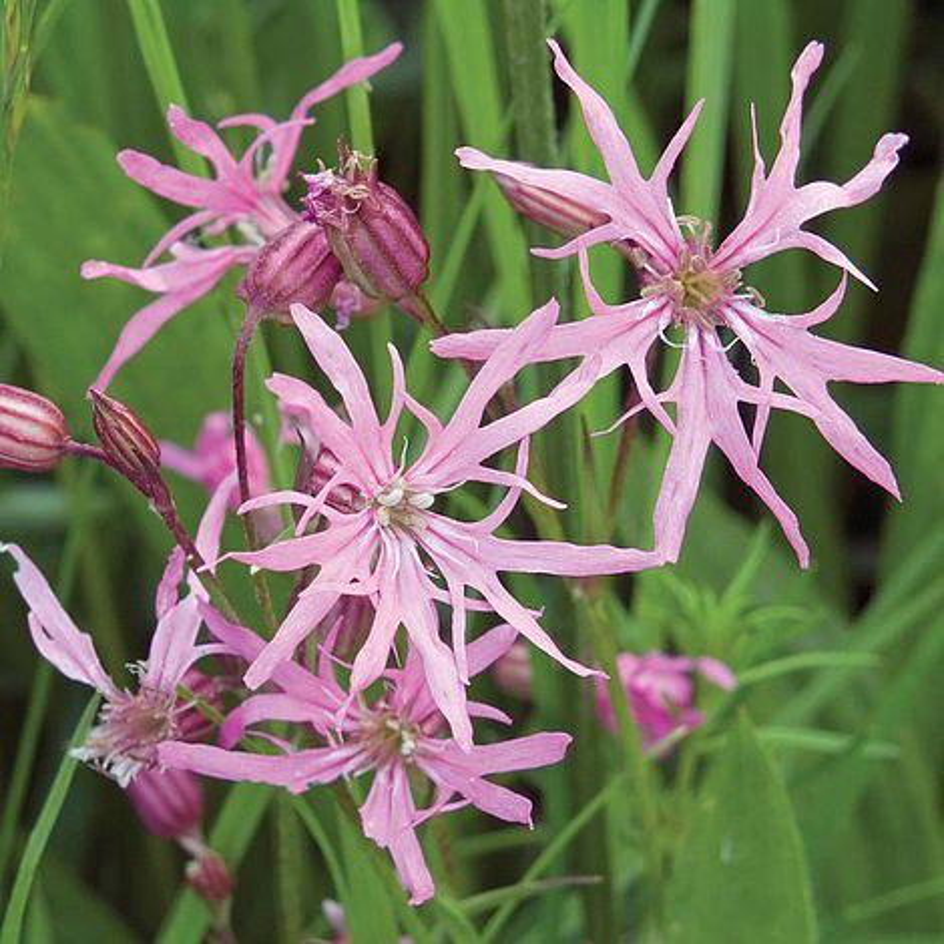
To pick up the pink flower at column 408, row 523, how wide is it across?
[A] 0.7 in [B] 1.2 in
B
What's the range from the camera to the pink flower at column 408, row 523?
[A] 4.6 in [B] 2.6 in [C] 1.5 in [D] 8.1 in
D
How long is the flower stem at column 242, row 454 physically?
0.9 in
